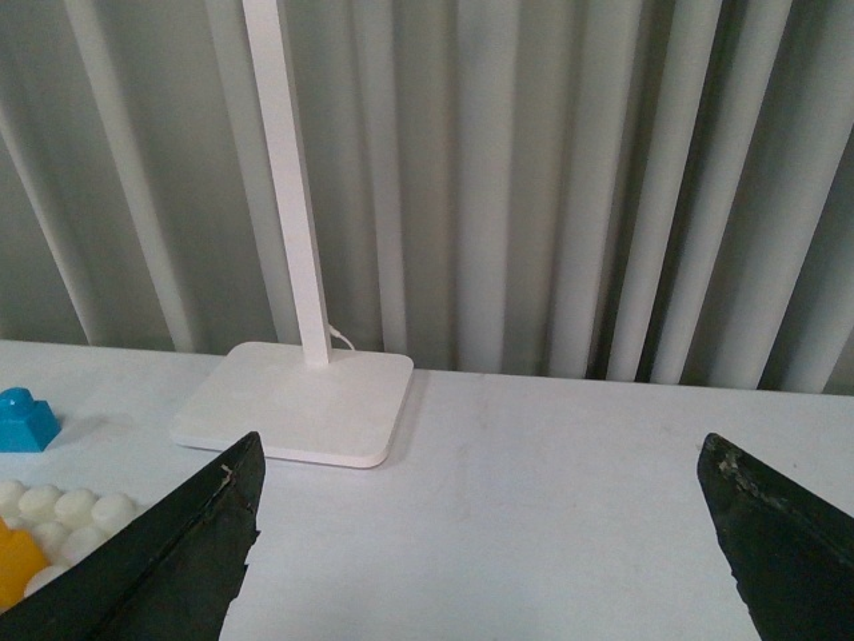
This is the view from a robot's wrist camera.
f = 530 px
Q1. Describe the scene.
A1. A white table stands in front of pale grey curtains, with a white stand on a flat, rounded base near the back. At the left edge are a blue block-like object, some white rounded pieces and part of something orange-yellow. Two dark gripper fingers reach in from the lower corners.

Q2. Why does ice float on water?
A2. Ice floats because it is less dense than liquid water.

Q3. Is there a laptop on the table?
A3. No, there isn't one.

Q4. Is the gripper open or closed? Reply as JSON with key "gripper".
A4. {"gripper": "open"}

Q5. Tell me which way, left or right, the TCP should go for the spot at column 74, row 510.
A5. left

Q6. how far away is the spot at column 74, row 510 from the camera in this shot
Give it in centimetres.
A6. 37.4 centimetres

